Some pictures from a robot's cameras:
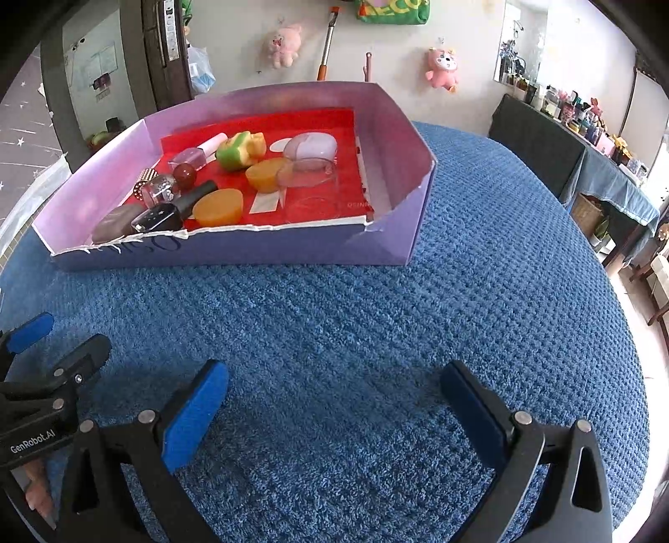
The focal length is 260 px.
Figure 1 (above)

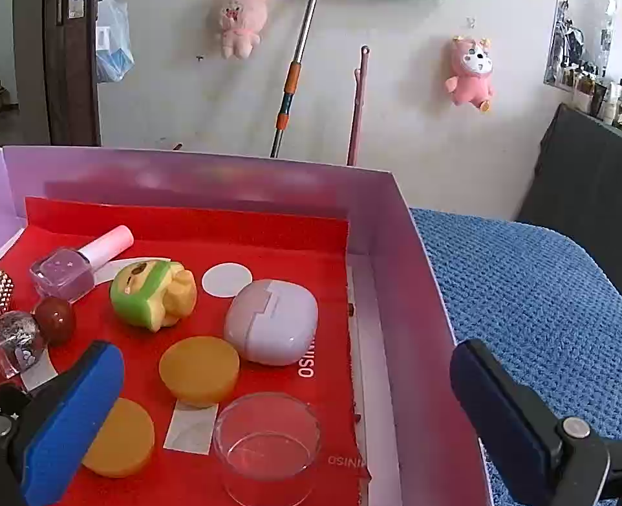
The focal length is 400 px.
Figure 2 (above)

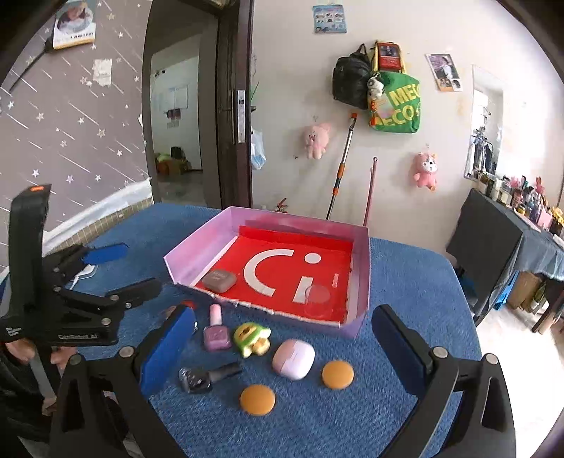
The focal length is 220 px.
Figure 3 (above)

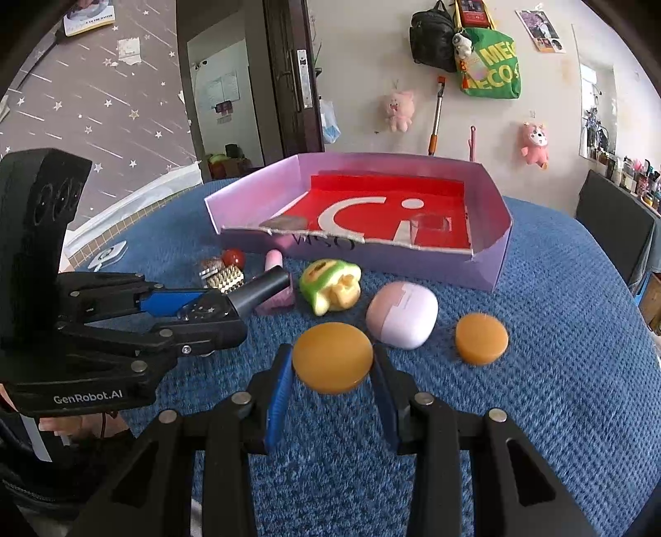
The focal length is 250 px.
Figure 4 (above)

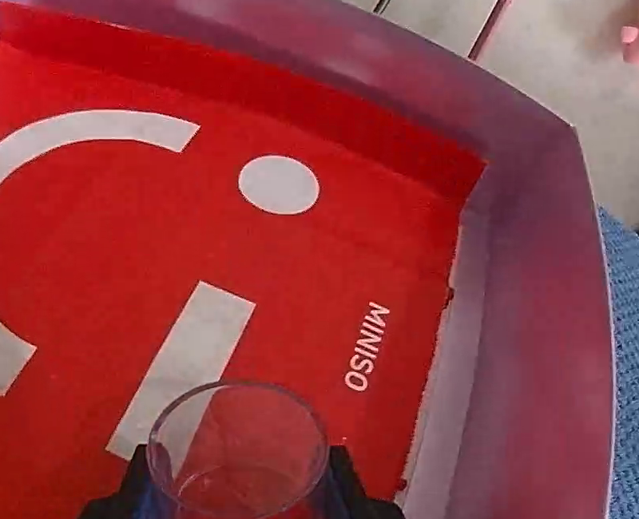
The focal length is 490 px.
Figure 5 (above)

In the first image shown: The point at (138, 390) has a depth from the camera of 10 cm.
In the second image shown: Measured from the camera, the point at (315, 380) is 19 cm away.
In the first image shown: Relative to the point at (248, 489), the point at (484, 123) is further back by 96 cm.
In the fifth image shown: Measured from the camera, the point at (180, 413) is 11 cm away.
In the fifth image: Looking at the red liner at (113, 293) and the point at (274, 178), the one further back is the point at (274, 178).
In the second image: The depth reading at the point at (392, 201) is 24 cm.
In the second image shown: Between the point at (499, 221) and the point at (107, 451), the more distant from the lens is the point at (499, 221).
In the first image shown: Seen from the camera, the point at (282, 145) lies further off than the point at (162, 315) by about 12 cm.
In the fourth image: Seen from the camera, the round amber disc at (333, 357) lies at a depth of 11 cm.
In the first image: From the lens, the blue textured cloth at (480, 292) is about 14 cm away.
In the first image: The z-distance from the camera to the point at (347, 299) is 13 cm.
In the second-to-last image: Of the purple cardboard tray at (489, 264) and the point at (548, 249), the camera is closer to the purple cardboard tray at (489, 264).
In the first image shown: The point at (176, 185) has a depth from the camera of 18 cm.
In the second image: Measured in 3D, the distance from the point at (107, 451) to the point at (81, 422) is 7 cm.
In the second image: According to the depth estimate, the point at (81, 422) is 8 cm from the camera.
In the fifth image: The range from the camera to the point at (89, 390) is 13 cm.
